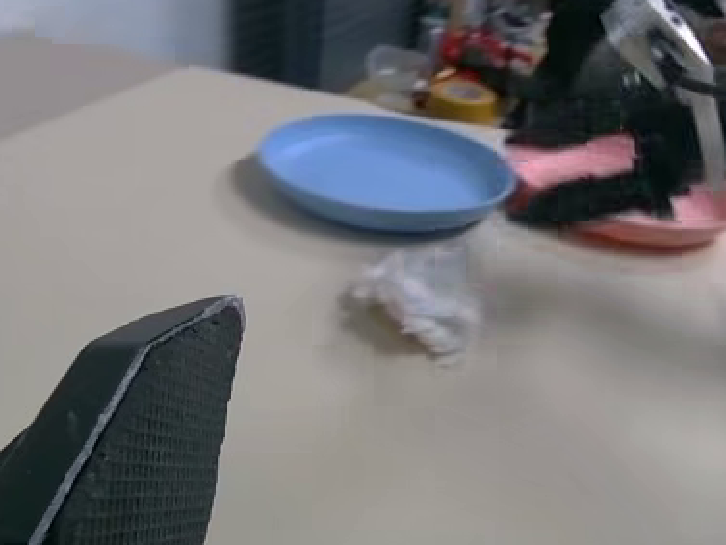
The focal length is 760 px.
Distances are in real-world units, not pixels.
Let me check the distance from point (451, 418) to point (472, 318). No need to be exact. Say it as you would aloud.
eighty-one millimetres
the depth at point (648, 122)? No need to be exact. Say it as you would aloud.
three hundred eighty-eight millimetres
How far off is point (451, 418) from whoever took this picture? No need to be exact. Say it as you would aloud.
three hundred forty-five millimetres
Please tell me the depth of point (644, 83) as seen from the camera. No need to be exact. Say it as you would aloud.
three hundred eighty-nine millimetres
